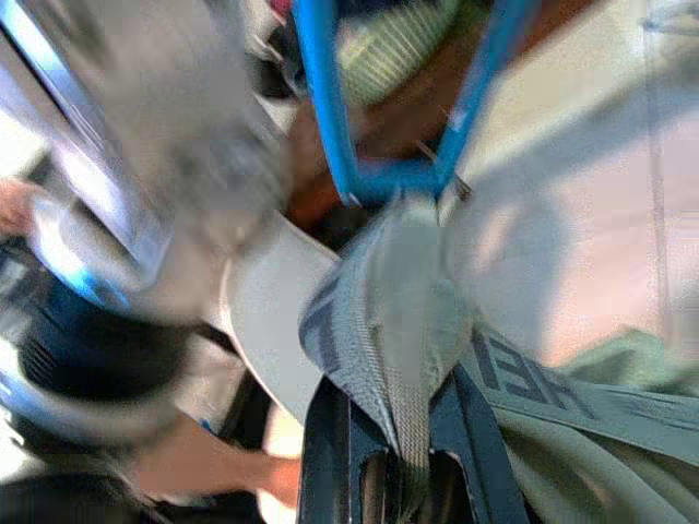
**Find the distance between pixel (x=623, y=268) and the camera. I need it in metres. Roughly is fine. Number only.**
0.83

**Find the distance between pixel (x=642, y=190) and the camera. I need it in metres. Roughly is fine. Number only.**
0.85

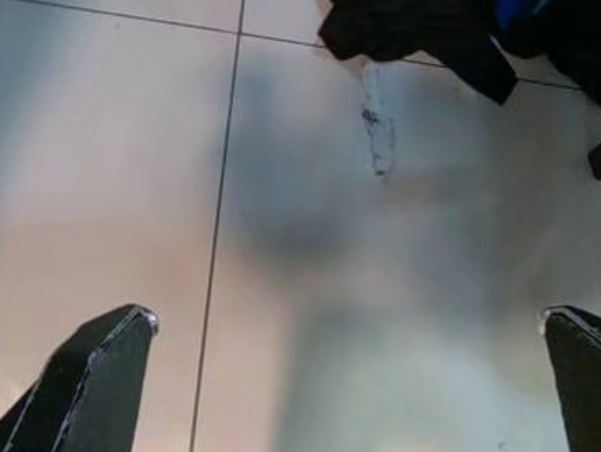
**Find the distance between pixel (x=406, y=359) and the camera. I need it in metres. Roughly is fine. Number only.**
0.79

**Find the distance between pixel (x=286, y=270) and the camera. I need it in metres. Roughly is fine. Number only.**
0.81

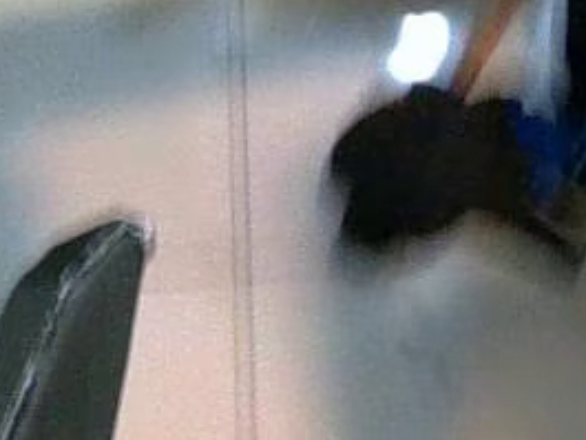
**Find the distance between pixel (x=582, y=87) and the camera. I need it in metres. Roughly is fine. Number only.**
0.92

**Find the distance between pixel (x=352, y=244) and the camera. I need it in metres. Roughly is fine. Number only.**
1.04

